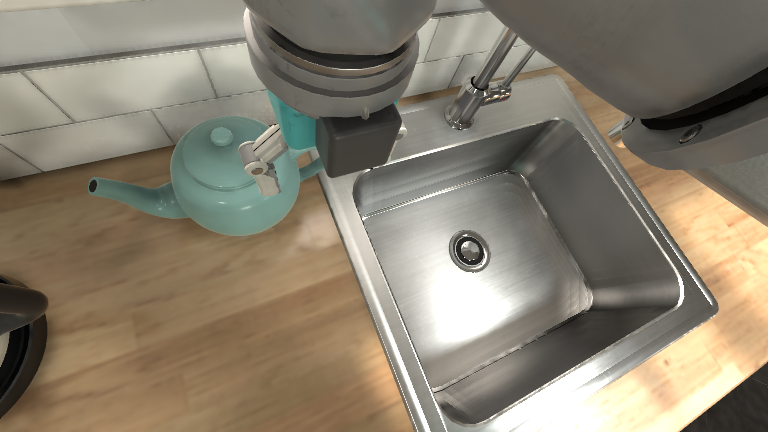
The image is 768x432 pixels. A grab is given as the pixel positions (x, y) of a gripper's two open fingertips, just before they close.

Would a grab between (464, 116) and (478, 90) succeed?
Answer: Yes

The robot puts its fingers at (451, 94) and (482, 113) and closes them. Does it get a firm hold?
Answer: Yes

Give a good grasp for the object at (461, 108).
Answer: [[450, 100], [489, 104]]

